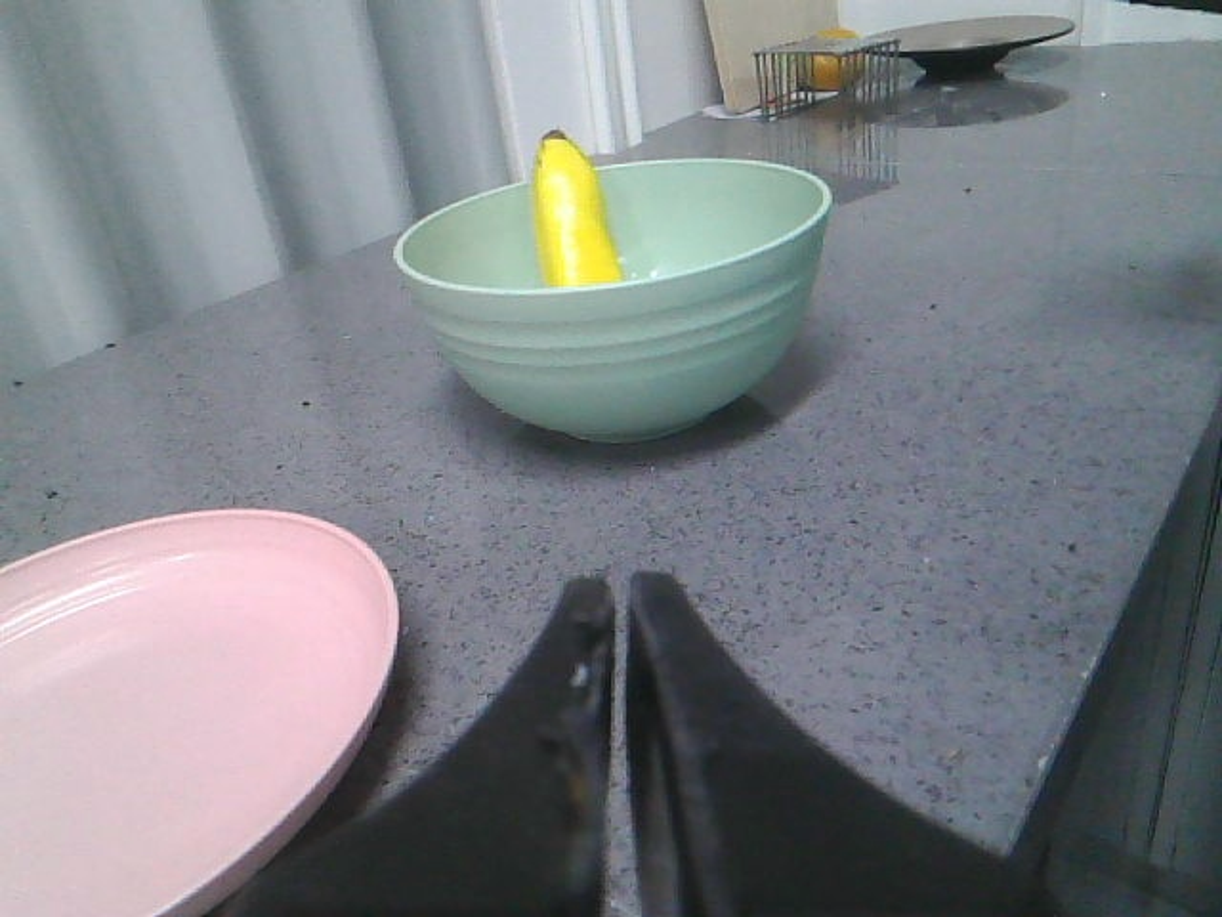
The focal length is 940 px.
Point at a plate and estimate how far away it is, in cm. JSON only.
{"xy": [197, 660], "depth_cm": 32.6}
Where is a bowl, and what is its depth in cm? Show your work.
Location: (625, 362)
Opposite edges: (436, 340), (818, 265)
Size in the image = sqrt((818 - 436)**2 + (340 - 265)**2) = 389 px
Real size ~ 16.2 cm
Distance from the camera = focal length * real size / size in the image = 940 * 16.2 / 389 = 39.1 cm
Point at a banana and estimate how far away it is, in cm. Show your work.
Location: (575, 243)
Opposite edges: (534, 218), (603, 201)
Size in the image = sqrt((603 - 534)**2 + (218 - 201)**2) = 71 px
Real size ~ 3.6 cm
Distance from the camera = focal length * real size / size in the image = 940 * 3.6 / 71 = 47.7 cm
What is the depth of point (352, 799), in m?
0.27
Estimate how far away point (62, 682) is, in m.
0.32
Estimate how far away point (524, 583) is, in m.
0.35
